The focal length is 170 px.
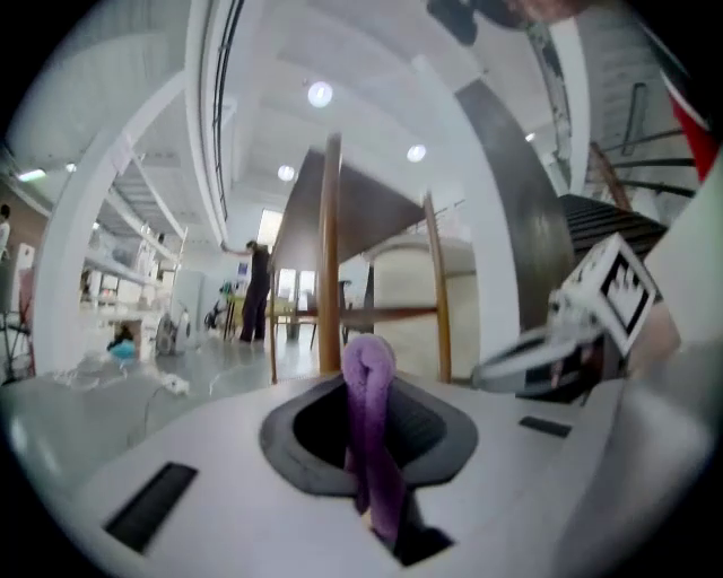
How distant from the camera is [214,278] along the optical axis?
3.892 metres

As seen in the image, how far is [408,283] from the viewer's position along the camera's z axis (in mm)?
643

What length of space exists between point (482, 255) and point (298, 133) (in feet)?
19.426

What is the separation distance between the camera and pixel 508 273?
331mm

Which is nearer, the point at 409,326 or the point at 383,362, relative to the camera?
the point at 383,362

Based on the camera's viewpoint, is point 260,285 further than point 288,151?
No

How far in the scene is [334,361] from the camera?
0.171 meters

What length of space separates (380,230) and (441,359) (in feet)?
1.045

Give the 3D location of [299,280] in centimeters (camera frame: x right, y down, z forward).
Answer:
(-222.4, -25.3, 595.9)

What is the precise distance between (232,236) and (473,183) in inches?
233.87

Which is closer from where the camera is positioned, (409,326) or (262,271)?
(409,326)

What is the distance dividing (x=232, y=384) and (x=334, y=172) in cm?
127.4

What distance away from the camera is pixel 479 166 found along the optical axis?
0.379 m

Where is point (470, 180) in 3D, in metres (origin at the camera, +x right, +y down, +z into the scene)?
(0.328, -0.323, 0.408)

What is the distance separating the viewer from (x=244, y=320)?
2.034 meters

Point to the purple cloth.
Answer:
(367, 435)

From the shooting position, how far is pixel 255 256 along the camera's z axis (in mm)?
2203

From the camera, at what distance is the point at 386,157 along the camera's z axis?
4746mm
